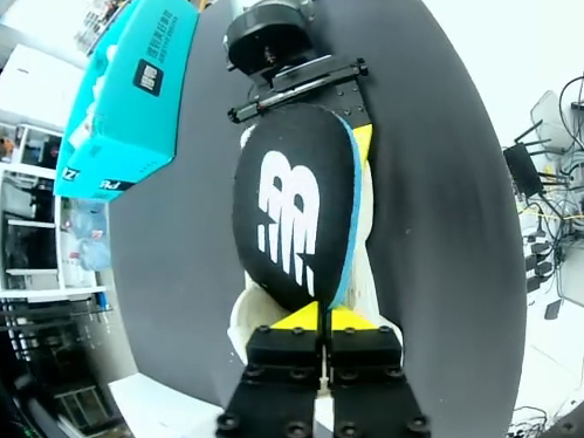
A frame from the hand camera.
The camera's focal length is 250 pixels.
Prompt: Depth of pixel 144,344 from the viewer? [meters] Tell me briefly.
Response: Close to 0.392 meters.

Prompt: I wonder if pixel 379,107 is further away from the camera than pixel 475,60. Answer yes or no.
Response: no

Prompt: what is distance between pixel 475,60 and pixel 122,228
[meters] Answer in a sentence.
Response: My estimate is 1.507 meters.

